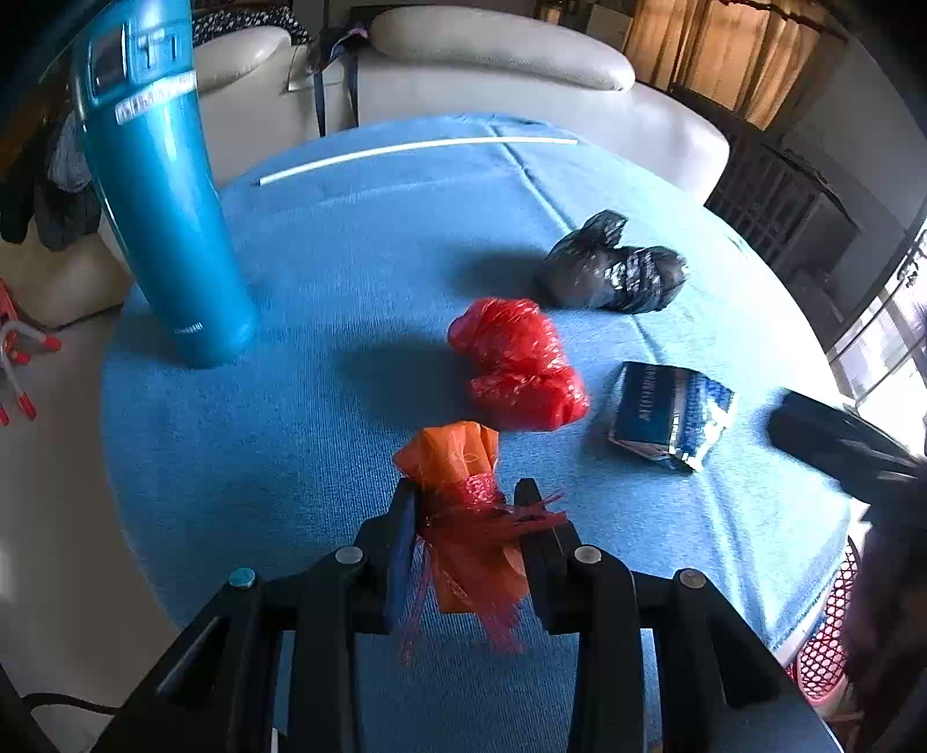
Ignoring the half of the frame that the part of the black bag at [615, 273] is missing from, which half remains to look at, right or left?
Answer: right
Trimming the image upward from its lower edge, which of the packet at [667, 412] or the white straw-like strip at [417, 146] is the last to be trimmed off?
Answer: the white straw-like strip
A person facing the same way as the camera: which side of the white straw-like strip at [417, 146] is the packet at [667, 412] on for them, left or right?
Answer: right
